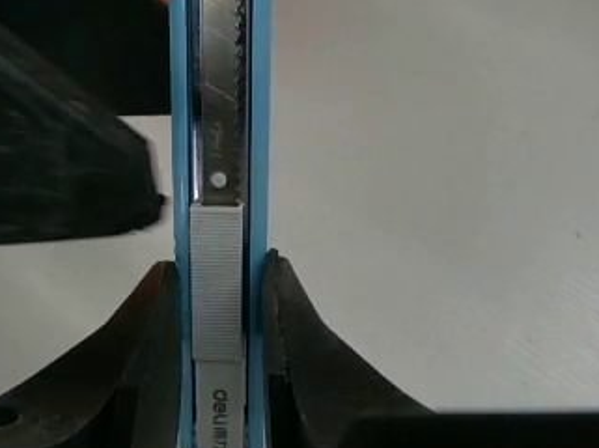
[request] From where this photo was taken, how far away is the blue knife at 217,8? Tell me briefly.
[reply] Close to 5.0 inches.
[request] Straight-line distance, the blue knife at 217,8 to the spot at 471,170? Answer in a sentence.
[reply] It comes to 11.2 inches.
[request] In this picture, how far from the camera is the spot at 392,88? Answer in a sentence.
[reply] The spot at 392,88 sits about 16.2 inches away.
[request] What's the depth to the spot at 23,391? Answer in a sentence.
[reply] The depth is 3.3 inches.
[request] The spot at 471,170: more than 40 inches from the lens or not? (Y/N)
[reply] N
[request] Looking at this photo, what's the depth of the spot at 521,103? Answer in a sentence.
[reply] The camera is 15.6 inches from the spot at 521,103.
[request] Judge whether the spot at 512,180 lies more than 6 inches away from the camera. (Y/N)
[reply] Y
